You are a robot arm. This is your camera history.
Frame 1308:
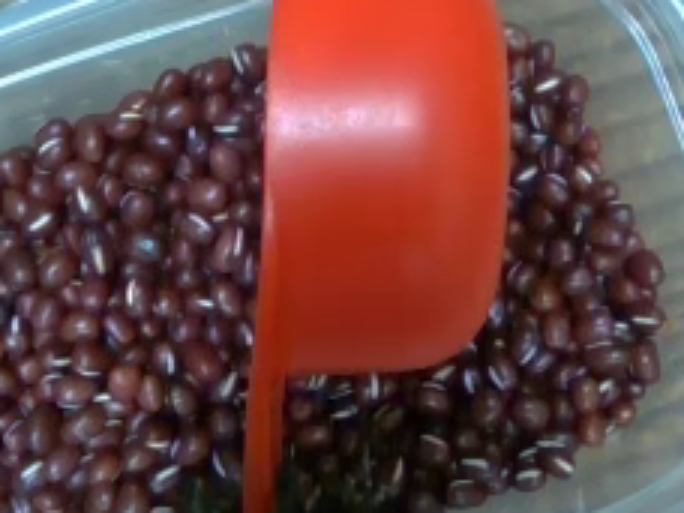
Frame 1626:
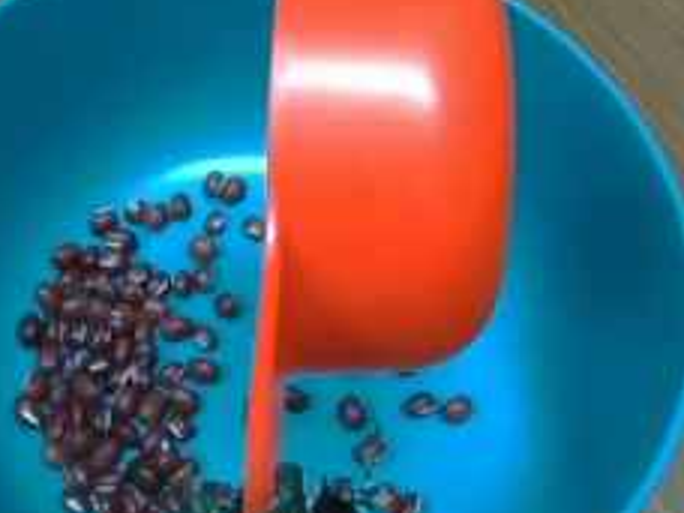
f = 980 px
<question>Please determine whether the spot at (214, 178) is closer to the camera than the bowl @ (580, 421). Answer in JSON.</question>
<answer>{"answer": false}</answer>
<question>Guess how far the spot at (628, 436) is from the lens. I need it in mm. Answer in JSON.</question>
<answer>{"answer_mm": 190}</answer>
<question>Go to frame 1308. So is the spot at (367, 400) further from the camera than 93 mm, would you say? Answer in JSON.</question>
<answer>{"answer": true}</answer>
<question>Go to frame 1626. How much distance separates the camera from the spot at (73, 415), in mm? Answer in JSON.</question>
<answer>{"answer_mm": 227}</answer>
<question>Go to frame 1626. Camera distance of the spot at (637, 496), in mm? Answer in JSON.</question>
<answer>{"answer_mm": 167}</answer>
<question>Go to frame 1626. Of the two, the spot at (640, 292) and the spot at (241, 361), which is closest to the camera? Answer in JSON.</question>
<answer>{"answer": "spot at (640, 292)"}</answer>
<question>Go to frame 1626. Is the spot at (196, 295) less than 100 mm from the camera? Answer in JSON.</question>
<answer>{"answer": false}</answer>
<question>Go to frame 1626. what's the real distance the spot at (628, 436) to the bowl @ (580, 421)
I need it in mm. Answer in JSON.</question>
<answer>{"answer_mm": 26}</answer>
